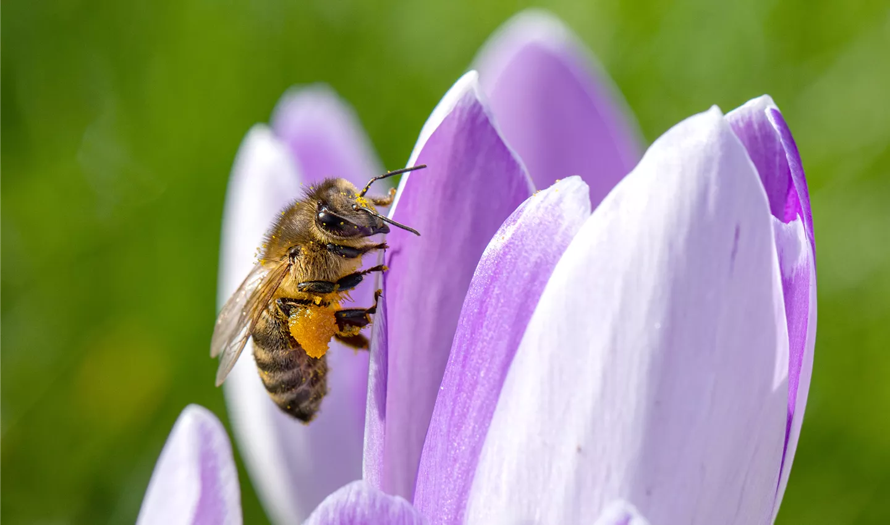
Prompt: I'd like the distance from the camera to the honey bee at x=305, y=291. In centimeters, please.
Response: 8.5 cm

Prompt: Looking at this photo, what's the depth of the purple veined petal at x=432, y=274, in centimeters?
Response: 7.5 cm

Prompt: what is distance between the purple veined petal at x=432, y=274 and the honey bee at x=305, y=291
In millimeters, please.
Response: 13 mm

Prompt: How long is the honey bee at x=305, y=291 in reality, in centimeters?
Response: 1.4 cm

